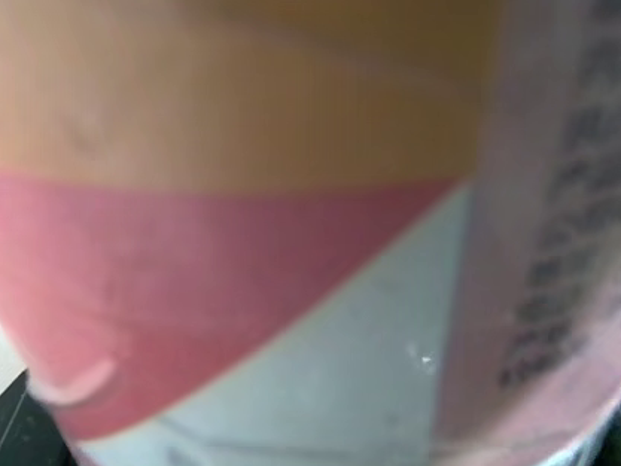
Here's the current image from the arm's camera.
Question: Camera-to-point at (404, 90) range?
A. 4.7 cm
B. 2.9 cm
Answer: A.

Question: What's the distance to the point at (490, 15) from the camera position?
A. 3.0 cm
B. 4.7 cm
C. 7.5 cm
Answer: B.

Question: Camera distance of the point at (107, 317)?
A. 2.9 cm
B. 5.7 cm
C. 11.5 cm
Answer: B.

Question: I need to know if the point at (492, 87) is closer than 3 cm to the camera.
A. No
B. Yes
Answer: A.

Question: distance from camera to the point at (374, 343)?
A. 8.2 cm
B. 5.4 cm
C. 3.5 cm
D. 12.4 cm
Answer: B.

Question: Tell me how far into the scene the point at (3, 414) sits, measured from the camera.
A. 6.6 cm
B. 4.4 cm
Answer: A.

